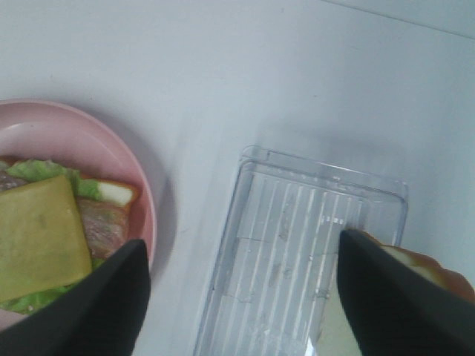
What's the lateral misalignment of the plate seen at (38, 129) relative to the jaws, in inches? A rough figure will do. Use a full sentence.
The TCP must translate sideways to align with the plate, by 6in to the left.
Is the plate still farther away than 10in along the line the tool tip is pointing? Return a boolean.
False
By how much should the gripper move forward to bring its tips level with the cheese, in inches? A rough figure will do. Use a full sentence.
The forward offset of the cheese from the gripper's fingertips along the gripper's axis is 6in.
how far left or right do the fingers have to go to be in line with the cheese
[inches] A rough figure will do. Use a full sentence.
Lining my fingers up with the cheese takes a sideways move of 6in to the left.
